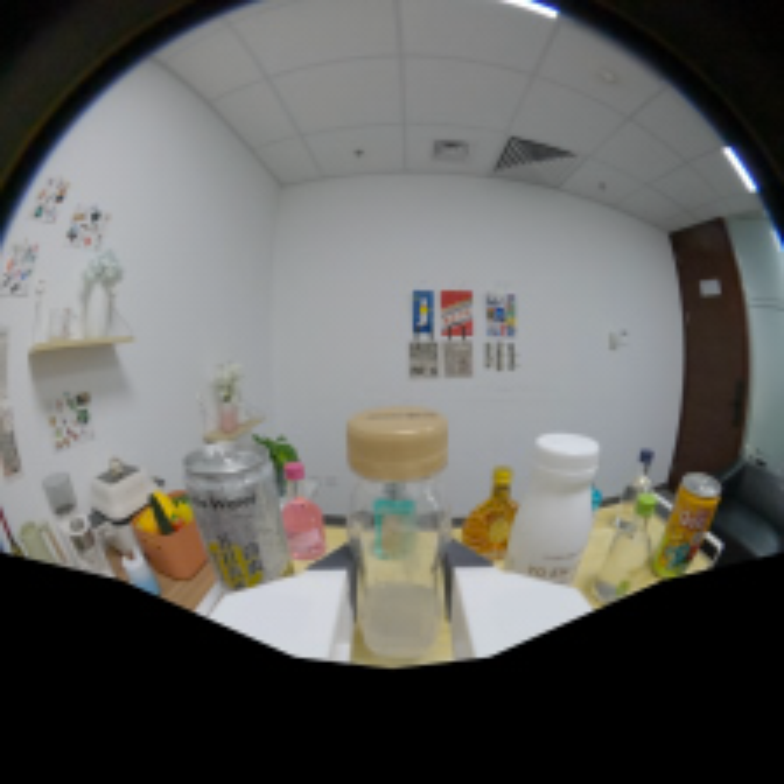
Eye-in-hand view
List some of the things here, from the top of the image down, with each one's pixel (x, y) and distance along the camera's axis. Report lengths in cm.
- green plant: [225, 379], 124.7 cm
- green plant: [281, 449], 135.6 cm
- clear bottle with blue cap: [628, 505], 24.8 cm
- amber liquid bottle: [488, 530], 25.2 cm
- white plastic bottle: [551, 533], 13.7 cm
- pink liquid bottle: [306, 540], 25.8 cm
- orange pot: [180, 554], 50.3 cm

